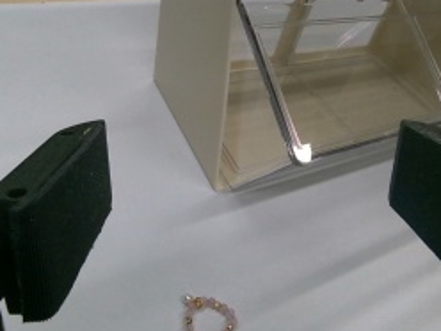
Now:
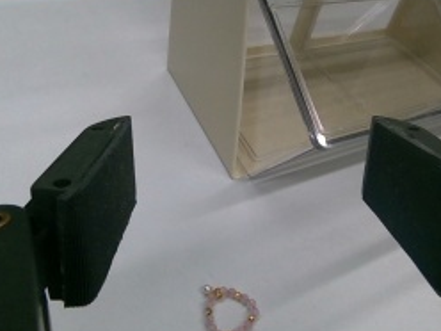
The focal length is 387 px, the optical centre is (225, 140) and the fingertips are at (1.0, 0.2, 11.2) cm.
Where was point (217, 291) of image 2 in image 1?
[197, 300]
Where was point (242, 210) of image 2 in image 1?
[224, 221]
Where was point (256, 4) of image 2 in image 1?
[240, 23]
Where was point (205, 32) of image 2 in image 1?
[191, 47]
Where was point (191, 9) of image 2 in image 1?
[178, 24]
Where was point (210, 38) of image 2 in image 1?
[196, 52]
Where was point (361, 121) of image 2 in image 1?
[341, 137]
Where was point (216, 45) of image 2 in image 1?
[201, 59]
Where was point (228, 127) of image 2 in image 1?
[211, 139]
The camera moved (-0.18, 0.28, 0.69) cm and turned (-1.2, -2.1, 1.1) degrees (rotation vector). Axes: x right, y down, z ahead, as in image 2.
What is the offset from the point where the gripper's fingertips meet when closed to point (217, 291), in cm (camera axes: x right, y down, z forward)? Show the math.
In image 1: (197, 300)
Lens distortion: small
With the camera's turn undone = (197, 300) rotated by (1.2, 2.1, -1.1) degrees = (214, 291)
Disparity in x = 214 - 217 = -3 px, too small to triangulate
Depth: about 20.2 cm
Right of the camera = (x - centre x) * depth / focal length = (217 - 225) * 20.2 / 387 = -0.4 cm
Down from the camera = (y - centre y) * depth / focal length = (291 - 140) * 20.2 / 387 = 7.9 cm
Offset = (right, down, depth) - fingertips = (-0.4, 7.9, 20.2) - (1.0, 0.2, 11.2) = (-1.4, 7.7, 9.0) cm
Between the fingers? no
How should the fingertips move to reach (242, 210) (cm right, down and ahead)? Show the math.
In image 1: (224, 221)
Lens distortion: small
With the camera's turn undone = (224, 221) rotated by (1.2, 2.1, -1.1) degrees = (240, 212)
Disparity in x = 240 - 242 = -2 px, too small to triangulate
Depth: about 24.2 cm
Right of the camera = (x - centre x) * depth / focal length = (242 - 225) * 24.2 / 387 = 1.1 cm
Down from the camera = (y - centre y) * depth / focal length = (210 - 140) * 24.2 / 387 = 4.4 cm
Offset = (right, down, depth) - fingertips = (1.1, 4.4, 24.2) - (1.0, 0.2, 11.2) = (0.1, 4.2, 13.0) cm
Between the fingers? no
